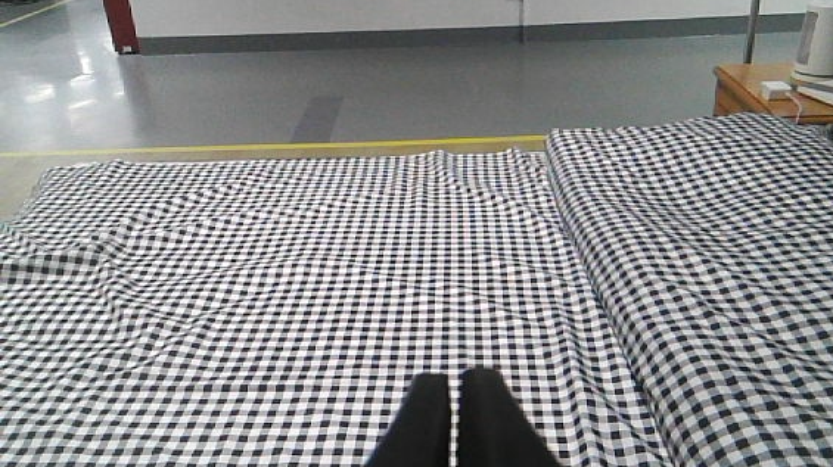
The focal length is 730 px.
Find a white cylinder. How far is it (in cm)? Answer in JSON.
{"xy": [830, 19], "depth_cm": 186.0}
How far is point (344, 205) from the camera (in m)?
1.31
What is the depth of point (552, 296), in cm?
100.7
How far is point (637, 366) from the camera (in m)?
0.82
